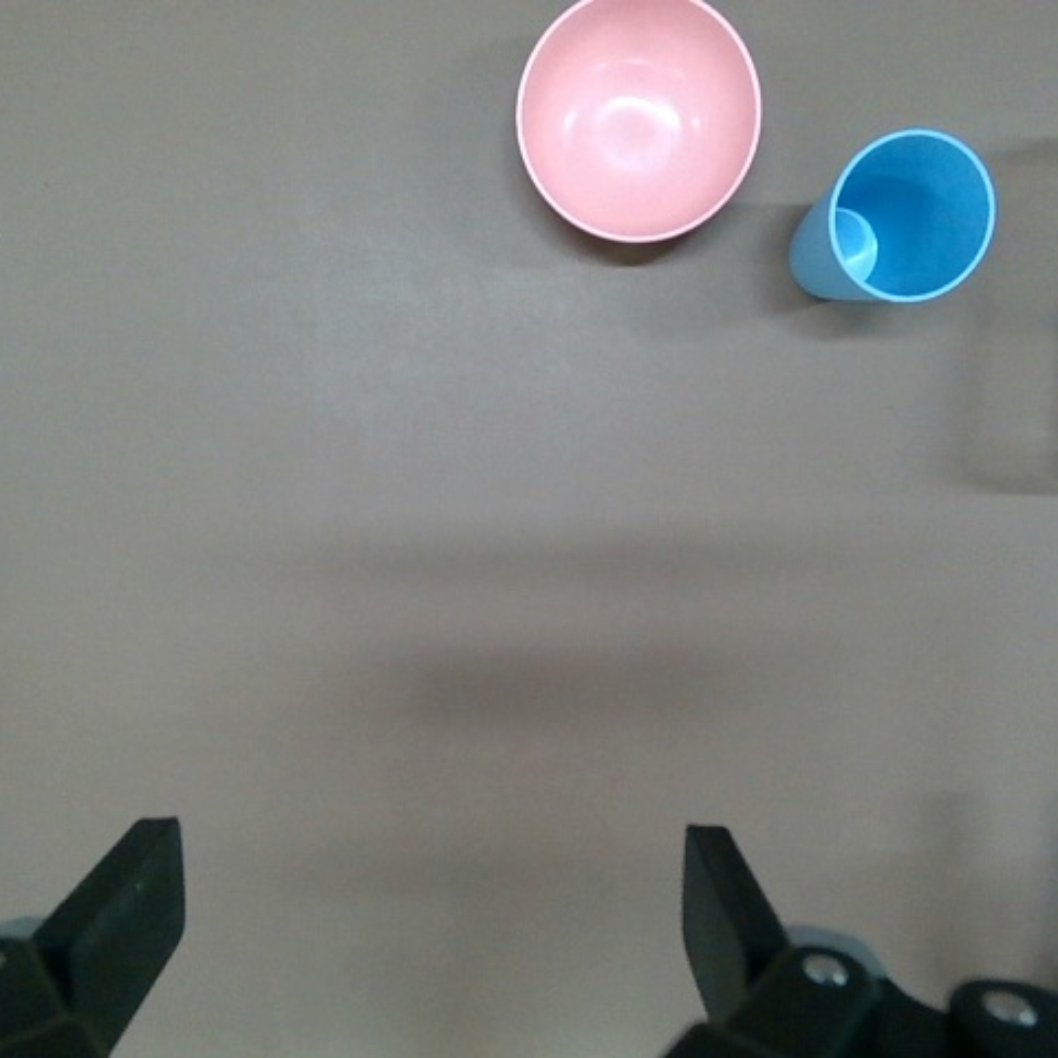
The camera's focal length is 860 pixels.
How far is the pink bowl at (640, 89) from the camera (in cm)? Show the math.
Real span ≈ 13.5 cm
Opposite edges: (516, 121), (759, 121)
Apparent span = 759 - 516 = 243 px
Distance from the camera = focal length × real span / apparent span = 860 × 13.5 / 243 = 47.8 cm
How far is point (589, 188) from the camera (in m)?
0.508
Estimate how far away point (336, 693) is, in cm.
57.2
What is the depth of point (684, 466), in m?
0.548
